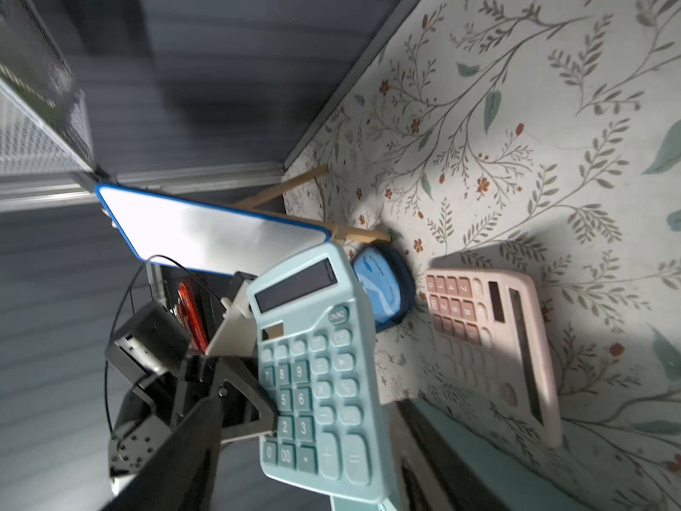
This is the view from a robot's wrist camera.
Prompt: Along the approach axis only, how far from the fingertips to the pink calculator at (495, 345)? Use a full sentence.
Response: The approach depth from the fingertips to the pink calculator at (495, 345) is about 0.133m.

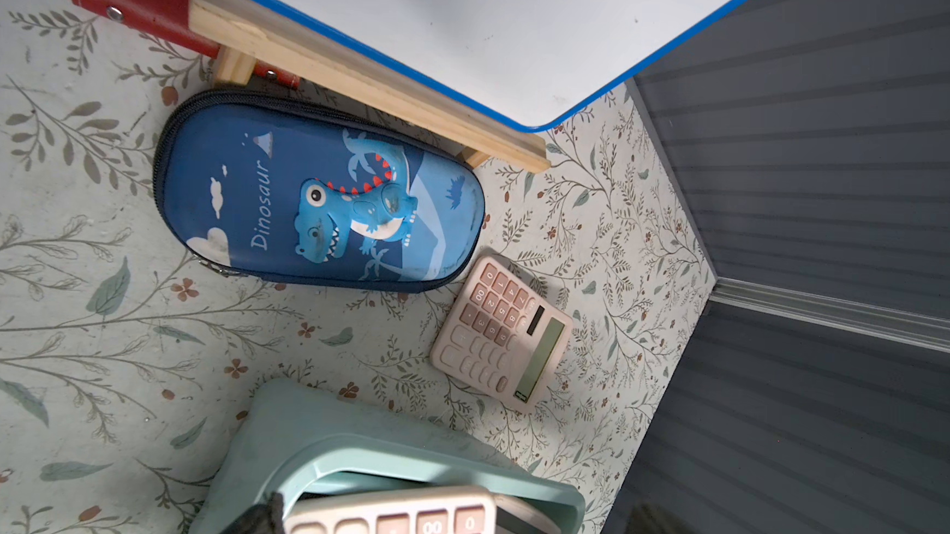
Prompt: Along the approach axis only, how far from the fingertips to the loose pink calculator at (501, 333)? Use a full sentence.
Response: The approach depth from the fingertips to the loose pink calculator at (501, 333) is about 0.278m.

